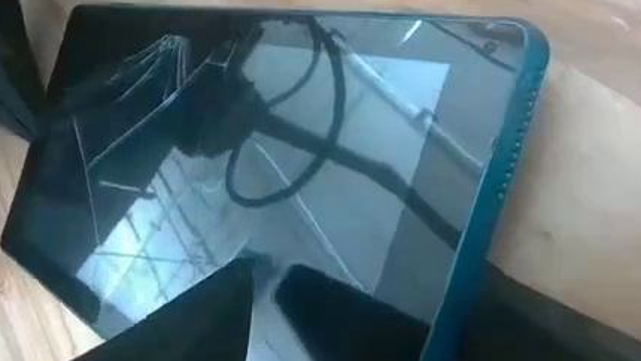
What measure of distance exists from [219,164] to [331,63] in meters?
0.040

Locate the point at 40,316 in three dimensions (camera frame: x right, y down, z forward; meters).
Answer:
(-0.113, 0.055, 0.188)

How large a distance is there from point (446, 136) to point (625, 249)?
4.1 centimetres

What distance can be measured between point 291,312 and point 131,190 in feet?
0.235

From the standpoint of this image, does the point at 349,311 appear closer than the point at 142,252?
Yes

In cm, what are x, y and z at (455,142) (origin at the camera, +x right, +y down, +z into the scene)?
(2.6, -0.7, 9.5)

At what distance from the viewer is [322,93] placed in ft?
0.375

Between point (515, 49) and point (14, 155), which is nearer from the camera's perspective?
point (515, 49)

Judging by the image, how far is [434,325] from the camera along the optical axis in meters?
0.091

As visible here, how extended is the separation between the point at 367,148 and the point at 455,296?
0.116 feet

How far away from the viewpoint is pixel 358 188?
0.104 meters

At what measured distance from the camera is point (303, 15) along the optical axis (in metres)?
0.122

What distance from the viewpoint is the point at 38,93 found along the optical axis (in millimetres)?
192

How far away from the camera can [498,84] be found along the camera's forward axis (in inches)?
3.62

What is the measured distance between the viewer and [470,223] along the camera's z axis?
0.091m

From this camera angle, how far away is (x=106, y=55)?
0.560ft

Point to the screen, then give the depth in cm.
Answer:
(270, 145), 12.0 cm

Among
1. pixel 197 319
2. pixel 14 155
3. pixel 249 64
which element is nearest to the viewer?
pixel 197 319
